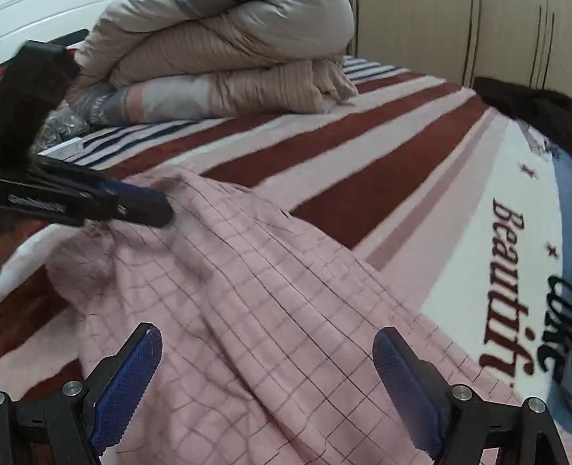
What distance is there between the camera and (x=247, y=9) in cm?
41.0

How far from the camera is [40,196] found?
0.383ft

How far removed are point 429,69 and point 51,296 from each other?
79.81 inches

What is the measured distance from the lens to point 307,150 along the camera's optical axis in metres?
0.400

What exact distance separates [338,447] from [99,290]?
0.193 meters

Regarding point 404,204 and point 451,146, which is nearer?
point 404,204

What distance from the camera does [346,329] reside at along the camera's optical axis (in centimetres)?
17.4

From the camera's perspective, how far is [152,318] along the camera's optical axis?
0.168 m

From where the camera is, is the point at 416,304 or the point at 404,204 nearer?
the point at 416,304

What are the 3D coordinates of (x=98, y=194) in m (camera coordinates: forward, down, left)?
(0.151, -0.024, 0.110)

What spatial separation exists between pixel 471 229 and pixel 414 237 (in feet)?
0.266

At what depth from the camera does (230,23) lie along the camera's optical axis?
1.421ft

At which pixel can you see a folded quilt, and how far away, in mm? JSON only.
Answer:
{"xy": [228, 48], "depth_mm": 462}

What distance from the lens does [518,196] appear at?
335mm

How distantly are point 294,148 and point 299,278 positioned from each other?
259 mm

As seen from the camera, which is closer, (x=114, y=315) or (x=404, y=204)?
(x=114, y=315)

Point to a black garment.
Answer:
(558,122)

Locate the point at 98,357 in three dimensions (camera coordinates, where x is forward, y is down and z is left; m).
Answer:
(0.148, 0.077, 0.116)

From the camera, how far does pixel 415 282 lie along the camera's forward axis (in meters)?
0.226
